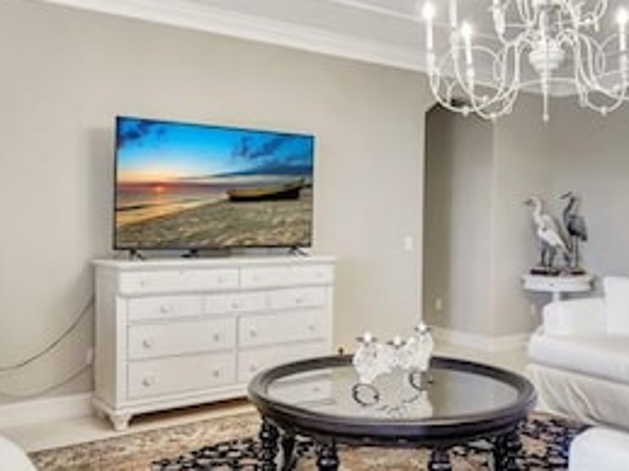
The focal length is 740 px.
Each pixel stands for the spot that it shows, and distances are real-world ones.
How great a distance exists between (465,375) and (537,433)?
806 mm

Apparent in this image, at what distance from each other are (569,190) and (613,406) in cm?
329

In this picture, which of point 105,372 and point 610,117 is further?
point 610,117

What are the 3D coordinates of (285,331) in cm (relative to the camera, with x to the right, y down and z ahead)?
(-17, 61, 474)

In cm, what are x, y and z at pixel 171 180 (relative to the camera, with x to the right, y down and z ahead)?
(-87, -34, 463)

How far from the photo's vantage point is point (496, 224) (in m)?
6.55

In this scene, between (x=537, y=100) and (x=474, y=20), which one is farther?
(x=537, y=100)

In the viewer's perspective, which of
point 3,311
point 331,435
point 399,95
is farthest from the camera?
point 399,95

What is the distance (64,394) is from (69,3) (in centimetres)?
230

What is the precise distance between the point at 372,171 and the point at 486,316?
1915mm

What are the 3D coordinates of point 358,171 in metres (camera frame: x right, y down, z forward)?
(0.35, -0.50, 5.61)

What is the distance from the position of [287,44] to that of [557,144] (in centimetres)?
304

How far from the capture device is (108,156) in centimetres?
459

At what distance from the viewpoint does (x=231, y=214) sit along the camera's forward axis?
4887 millimetres

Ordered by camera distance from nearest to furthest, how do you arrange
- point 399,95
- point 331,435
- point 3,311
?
point 331,435, point 3,311, point 399,95

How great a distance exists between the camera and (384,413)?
9.03 feet

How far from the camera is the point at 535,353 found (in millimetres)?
4292

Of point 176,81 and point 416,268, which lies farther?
point 416,268

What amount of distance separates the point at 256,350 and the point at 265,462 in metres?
1.44

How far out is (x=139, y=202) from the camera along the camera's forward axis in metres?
4.53

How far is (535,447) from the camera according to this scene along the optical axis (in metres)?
3.70

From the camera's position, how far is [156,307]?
14.0ft

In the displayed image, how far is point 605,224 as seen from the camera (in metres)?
6.43
